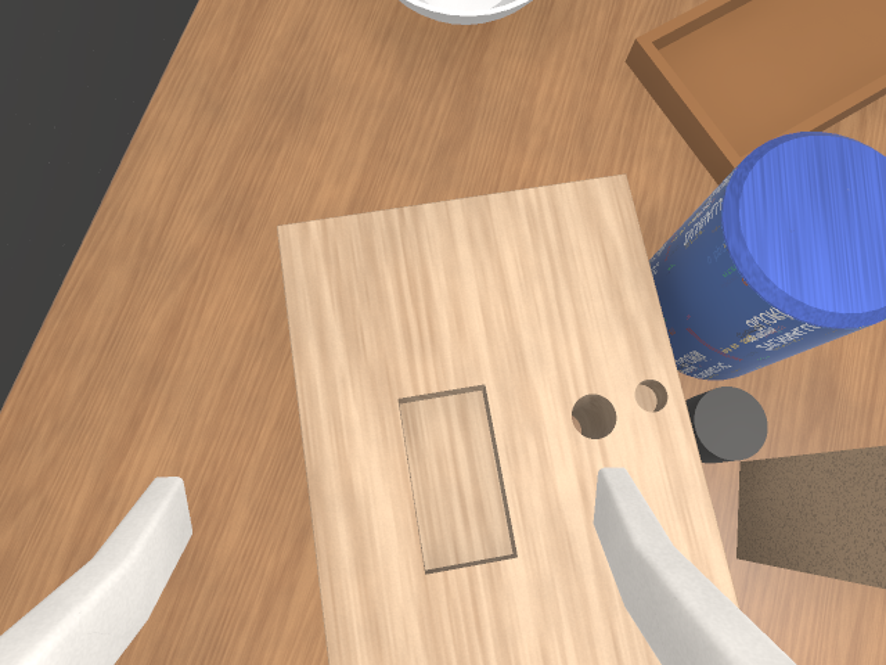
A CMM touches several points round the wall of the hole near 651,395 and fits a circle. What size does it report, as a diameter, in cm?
1.3

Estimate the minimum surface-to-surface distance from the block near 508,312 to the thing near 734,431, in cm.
1.5

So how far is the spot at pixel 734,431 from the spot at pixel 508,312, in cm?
11.8

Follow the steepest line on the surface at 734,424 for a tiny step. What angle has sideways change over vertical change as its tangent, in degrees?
90

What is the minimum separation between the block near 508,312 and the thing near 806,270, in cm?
0.9

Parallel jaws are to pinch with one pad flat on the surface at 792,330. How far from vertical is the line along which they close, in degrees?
90

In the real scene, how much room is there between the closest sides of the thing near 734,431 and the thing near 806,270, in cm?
0.7

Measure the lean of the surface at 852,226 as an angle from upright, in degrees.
90

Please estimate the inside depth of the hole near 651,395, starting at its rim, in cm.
1.3

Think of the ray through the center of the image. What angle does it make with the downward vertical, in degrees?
14

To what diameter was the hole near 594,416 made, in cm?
1.8

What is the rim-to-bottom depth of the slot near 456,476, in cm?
1.5

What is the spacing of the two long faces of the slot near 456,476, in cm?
3.5

